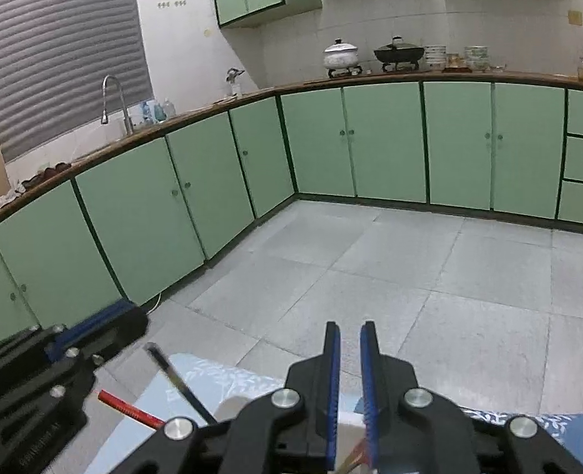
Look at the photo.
> The point at <340, 27> — depth? Measure in cm. Answer in JSON.
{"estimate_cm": 209}
> Which is closer to where the photo was taken from, the point at <156, 98> or the point at <217, 76>? Answer in JSON.
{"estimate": "point at <156, 98>"}
> Give the depth of the point at <306, 59> relative to the camera. Measure in cm. Answer in JSON.
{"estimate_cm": 238}
> Which one is more distant from the lens: the point at <266, 159> or the point at <505, 323>? Answer in JSON.
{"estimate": "point at <266, 159>"}
